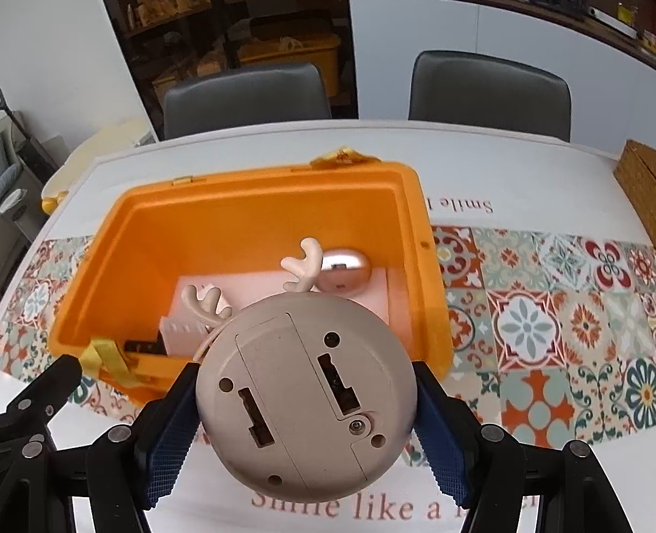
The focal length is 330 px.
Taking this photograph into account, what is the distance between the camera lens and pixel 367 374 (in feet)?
0.296

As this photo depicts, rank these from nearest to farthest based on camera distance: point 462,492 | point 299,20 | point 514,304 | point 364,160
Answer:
point 462,492, point 364,160, point 514,304, point 299,20

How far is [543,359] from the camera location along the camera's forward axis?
293 millimetres

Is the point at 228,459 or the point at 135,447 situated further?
the point at 228,459

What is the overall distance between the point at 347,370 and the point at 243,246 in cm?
27.3

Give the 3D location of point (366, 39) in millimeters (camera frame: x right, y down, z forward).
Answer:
(127, -685, 823)

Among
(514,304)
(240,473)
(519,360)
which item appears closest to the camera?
(240,473)

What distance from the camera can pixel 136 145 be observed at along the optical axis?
123.5 centimetres

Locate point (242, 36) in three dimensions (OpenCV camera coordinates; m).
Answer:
(-0.350, -1.008, 1.144)

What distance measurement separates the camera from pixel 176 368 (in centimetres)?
17.3

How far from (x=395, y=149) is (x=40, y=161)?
2043 millimetres

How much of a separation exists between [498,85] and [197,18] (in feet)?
3.487

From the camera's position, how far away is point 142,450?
62 millimetres

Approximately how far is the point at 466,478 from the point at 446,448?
1.2 centimetres

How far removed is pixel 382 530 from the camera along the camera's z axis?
0.215m

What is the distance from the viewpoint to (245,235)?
0.328 m

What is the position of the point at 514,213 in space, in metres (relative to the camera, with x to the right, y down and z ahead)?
(0.276, -0.080, 0.428)

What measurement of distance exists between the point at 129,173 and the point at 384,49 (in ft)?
2.618

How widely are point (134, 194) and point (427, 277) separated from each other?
11.33 inches

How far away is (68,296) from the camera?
8.45 inches

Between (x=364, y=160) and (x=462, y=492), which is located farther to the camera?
(x=364, y=160)

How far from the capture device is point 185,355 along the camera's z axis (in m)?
0.268

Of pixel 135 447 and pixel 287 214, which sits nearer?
pixel 135 447
